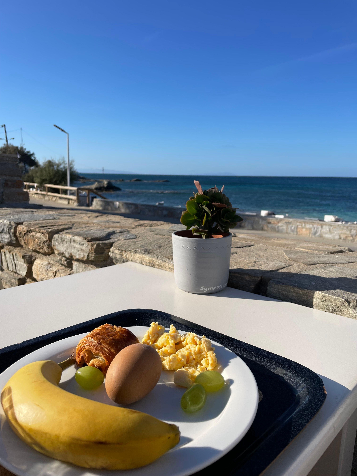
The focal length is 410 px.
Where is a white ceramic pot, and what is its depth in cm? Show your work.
Pixel: (201, 262)
Opposite edges: (178, 231), (221, 290)
Apparent size = √((221 − 178)² + (290 − 231)²) = 73 px
Real size ≈ 11.4 cm
Depth = focal length × real size ÷ apparent size = 410 × 11.4 ÷ 73 = 64.0 cm
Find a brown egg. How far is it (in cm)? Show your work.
Pixel: (132, 373)
Opposite edges: (112, 400), (153, 347)
Apparent size = √((153 − 112)² + (400 − 347)²) = 67 px
Real size ≈ 5.7 cm
Depth = focal length × real size ÷ apparent size = 410 × 5.7 ÷ 67 = 34.9 cm
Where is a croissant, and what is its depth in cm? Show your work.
Pixel: (103, 346)
Opposite edges: (76, 360), (130, 332)
Apparent size = √((130 − 76)² + (360 − 332)²) = 61 px
Real size ≈ 6.1 cm
Depth = focal length × real size ÷ apparent size = 410 × 6.1 ÷ 61 = 41.0 cm
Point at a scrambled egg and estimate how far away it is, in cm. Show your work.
Pixel: (181, 350)
Opposite edges: (146, 333), (214, 365)
Apparent size = √((214 − 146)² + (365 − 333)²) = 75 px
Real size ≈ 7.6 cm
Depth = focal length × real size ÷ apparent size = 410 × 7.6 ÷ 75 = 41.5 cm
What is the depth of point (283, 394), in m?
0.393
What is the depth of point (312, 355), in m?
0.468
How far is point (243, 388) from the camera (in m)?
0.363
